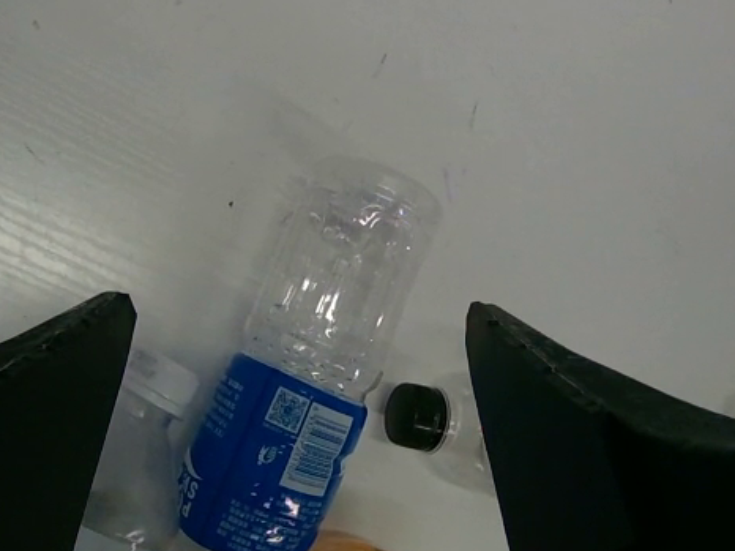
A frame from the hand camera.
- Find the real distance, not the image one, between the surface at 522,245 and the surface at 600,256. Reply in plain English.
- They're about 62 mm apart.
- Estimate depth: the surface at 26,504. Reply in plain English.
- It's about 98 mm away.
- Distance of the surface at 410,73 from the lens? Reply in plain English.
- Close to 339 mm.
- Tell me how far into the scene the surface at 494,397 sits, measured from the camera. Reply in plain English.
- Its depth is about 129 mm.
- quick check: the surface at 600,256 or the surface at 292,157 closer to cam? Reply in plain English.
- Going with the surface at 292,157.
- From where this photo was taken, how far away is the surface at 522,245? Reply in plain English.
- About 370 mm.
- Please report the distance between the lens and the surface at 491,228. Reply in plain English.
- About 360 mm from the camera.
